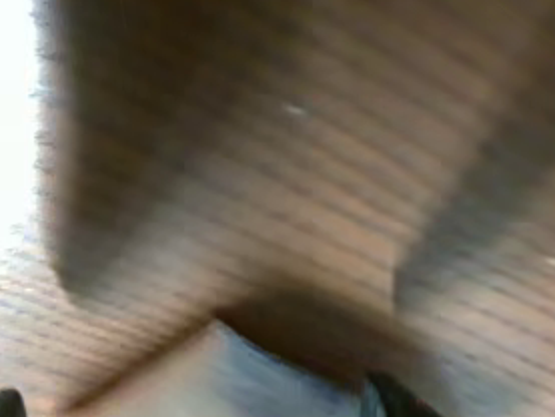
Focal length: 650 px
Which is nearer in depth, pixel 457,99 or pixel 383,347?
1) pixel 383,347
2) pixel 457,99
2)
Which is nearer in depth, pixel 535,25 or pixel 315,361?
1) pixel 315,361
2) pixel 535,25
2)
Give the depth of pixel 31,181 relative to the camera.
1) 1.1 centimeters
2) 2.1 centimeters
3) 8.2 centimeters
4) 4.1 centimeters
3)
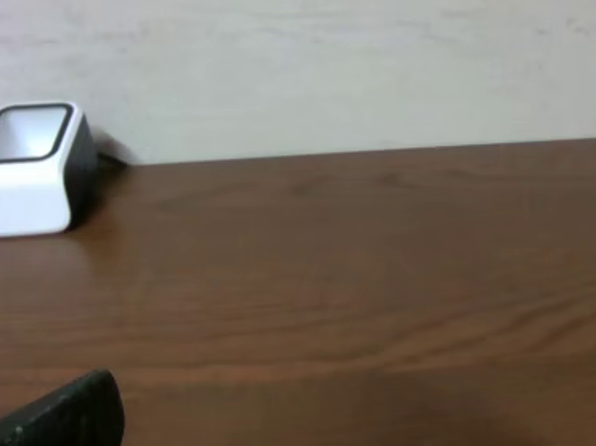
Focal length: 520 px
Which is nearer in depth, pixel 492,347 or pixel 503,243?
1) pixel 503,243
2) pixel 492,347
2)
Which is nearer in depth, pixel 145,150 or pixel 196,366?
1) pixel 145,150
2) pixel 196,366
2)
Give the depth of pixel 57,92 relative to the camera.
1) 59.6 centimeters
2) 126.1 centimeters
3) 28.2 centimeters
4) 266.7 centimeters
1)
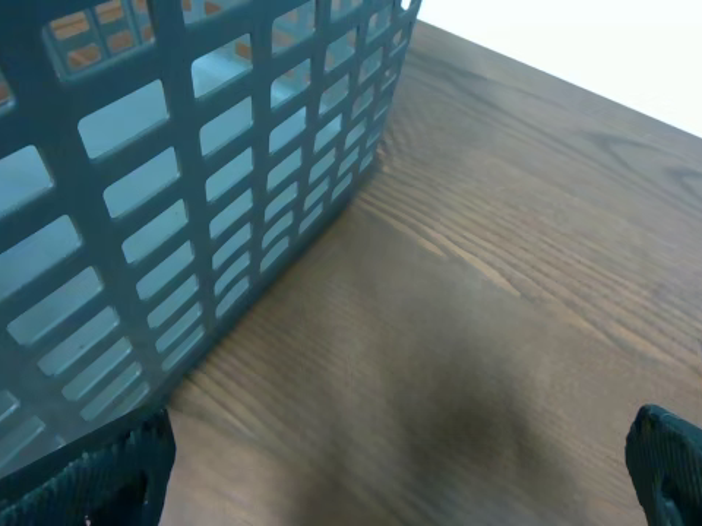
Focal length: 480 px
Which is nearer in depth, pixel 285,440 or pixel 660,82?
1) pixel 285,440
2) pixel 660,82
1)
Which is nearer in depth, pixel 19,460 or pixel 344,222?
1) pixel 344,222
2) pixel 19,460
2)
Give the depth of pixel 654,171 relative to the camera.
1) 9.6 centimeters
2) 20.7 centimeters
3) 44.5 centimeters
3)
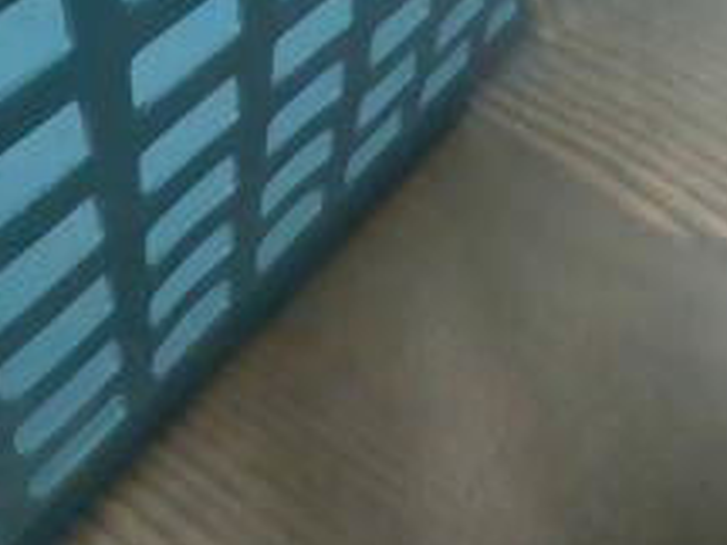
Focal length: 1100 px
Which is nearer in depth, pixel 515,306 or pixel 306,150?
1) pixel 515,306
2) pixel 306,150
2)
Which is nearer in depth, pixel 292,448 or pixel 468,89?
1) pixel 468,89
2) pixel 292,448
2)
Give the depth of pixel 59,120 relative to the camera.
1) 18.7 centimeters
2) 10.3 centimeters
1)
